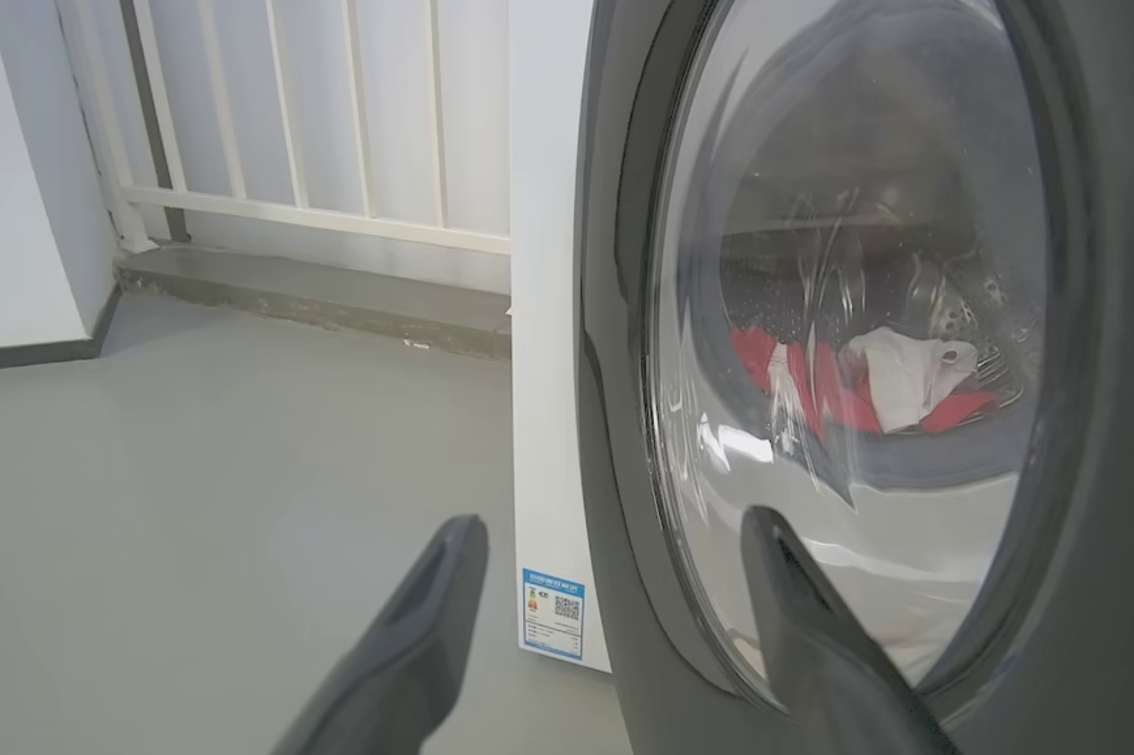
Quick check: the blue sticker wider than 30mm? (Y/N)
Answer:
Y.
